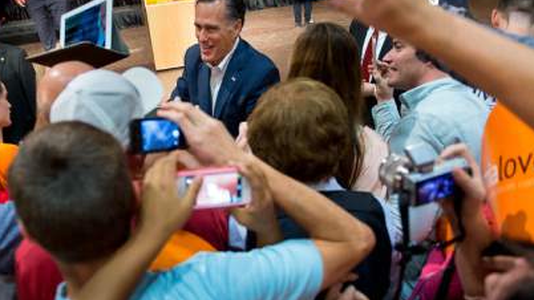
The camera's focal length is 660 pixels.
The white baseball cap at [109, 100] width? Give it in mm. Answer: It's about 175 millimeters across.
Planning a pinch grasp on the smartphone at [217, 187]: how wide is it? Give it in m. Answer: Around 0.074 meters, I'd say.
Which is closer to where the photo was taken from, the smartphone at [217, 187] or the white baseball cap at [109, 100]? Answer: That's the smartphone.
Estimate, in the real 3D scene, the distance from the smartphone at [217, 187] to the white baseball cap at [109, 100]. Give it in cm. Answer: Roughly 34.8 centimeters in a straight line.
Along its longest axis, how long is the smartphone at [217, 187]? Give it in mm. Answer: 134 millimeters.
